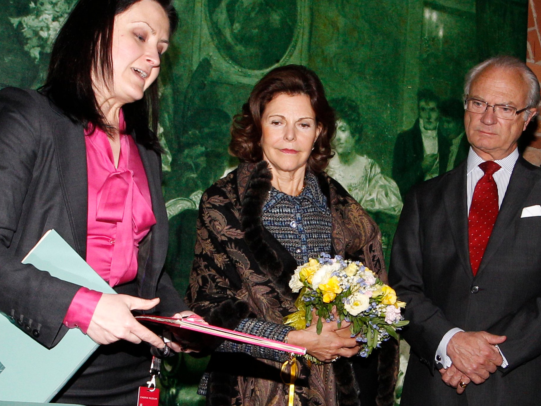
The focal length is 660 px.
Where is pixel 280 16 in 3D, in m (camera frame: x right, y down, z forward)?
(0.07, -1.28, 4.56)

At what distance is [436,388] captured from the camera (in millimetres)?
2856

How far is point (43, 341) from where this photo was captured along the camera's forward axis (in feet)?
5.41

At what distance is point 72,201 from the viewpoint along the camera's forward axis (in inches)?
74.2

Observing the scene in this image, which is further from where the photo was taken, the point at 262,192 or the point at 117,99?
the point at 262,192

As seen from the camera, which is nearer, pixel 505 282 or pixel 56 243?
pixel 56 243

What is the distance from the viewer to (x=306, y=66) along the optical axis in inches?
186

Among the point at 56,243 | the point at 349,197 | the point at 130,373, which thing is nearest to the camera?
the point at 56,243

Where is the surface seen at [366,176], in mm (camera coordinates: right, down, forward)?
(705, -194, 4873)

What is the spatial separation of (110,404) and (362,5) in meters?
3.82

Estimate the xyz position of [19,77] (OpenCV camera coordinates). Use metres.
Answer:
(-1.40, -0.70, 3.66)

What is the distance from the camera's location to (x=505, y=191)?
309 cm

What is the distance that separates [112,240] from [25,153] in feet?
1.24

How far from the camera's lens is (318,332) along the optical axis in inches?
98.9

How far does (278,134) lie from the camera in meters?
3.05

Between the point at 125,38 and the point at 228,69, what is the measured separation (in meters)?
2.25

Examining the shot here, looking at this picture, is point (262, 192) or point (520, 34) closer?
point (262, 192)

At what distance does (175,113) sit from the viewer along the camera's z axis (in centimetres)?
416

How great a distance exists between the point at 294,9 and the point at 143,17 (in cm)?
265

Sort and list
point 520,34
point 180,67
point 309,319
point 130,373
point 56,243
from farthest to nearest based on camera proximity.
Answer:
point 520,34 > point 180,67 > point 309,319 > point 130,373 > point 56,243

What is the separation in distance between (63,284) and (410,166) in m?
3.78

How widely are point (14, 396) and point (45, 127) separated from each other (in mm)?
745

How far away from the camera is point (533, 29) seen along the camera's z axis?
562 centimetres
